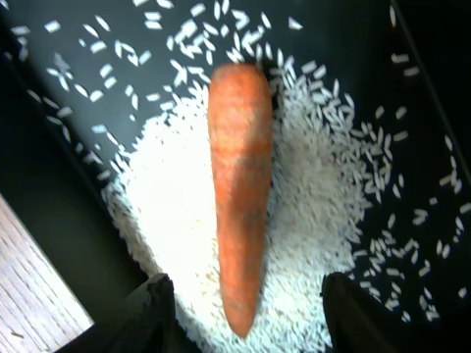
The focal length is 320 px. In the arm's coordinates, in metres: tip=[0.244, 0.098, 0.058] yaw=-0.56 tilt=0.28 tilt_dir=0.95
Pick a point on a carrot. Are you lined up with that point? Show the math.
Carrot: at (239, 98)
Going straight down, the gripper lands at: (241, 233)
Offset right in the image ≈ -0.001 m
Offset up in the image ≈ 0.058 m
Image right, in the arm's axes = (cos(yaw), sin(yaw)) = (cos(-0.56), sin(-0.56)) = (0.847, -0.531)
Image up, in the arm's axes = (-sin(yaw), cos(yaw)) = (0.531, 0.847)
Move = offset right × image right + offset up × image up = -0.001 × (0.847, -0.531) + 0.058 × (0.531, 0.847) = (0.030, 0.050) m
New position = tip + move = (0.244, 0.098) + (0.030, 0.050) = (0.274, 0.148) m
Distance to move = √(0.030² + 0.050²) = 0.058 m
Lined up (within 0.02 m)? 0.058 ≥ 0.02, so no
